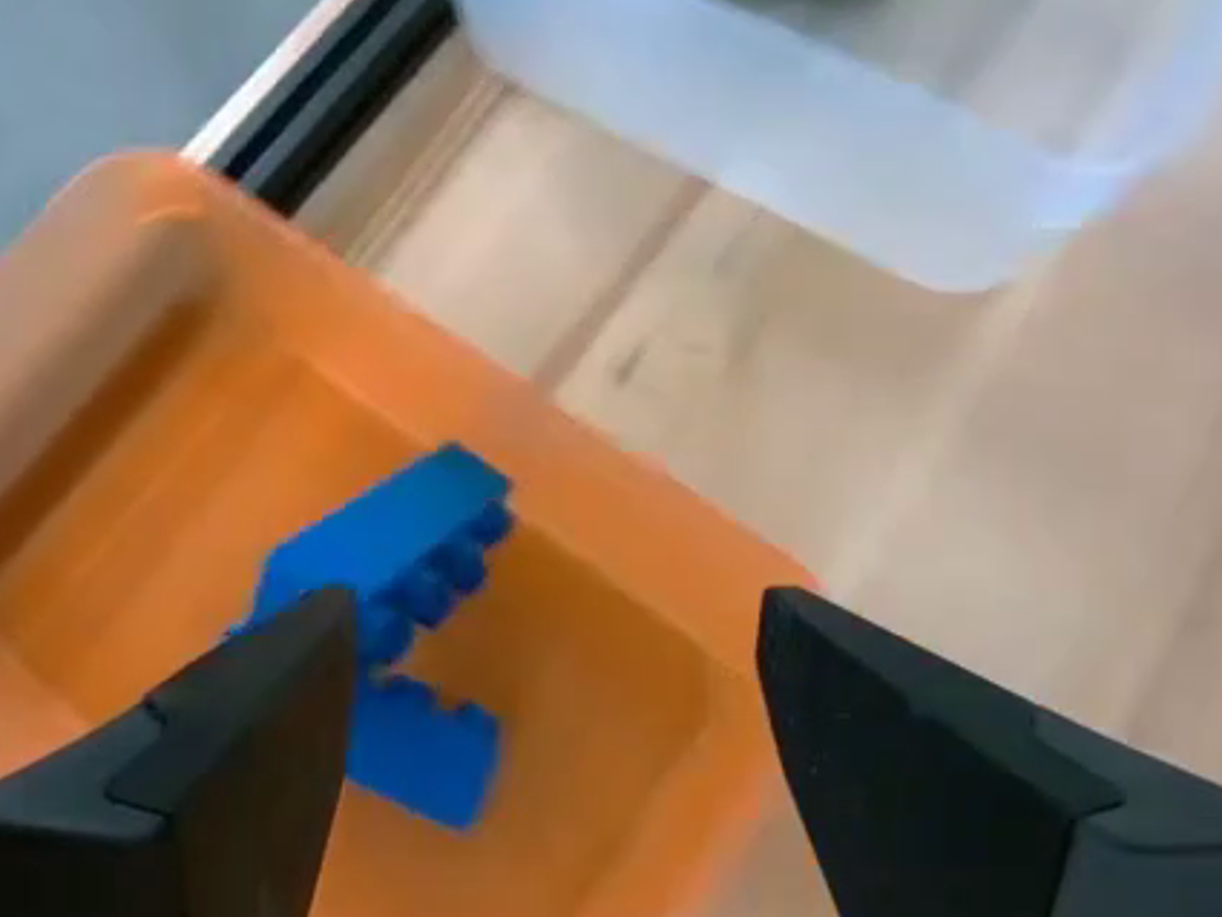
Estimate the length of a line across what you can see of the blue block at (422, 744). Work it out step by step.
Physical size ≈ 2.1 cm
Edges: (397, 801), (440, 704)
Apparent size = √((440 - 397)² + (801 - 704)²) = 106 px
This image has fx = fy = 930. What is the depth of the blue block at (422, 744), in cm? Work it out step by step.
Depth = focal length × physical size / apparent size = 930 × 2.1 / 106 = 18.4 cm
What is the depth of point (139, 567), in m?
0.240
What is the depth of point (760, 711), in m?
0.215
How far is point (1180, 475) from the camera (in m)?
0.220
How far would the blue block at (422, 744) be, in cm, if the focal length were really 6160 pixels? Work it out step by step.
Depth = focal length × physical size / apparent size = 6160 × 2.1 / 106 = 122.0 cm
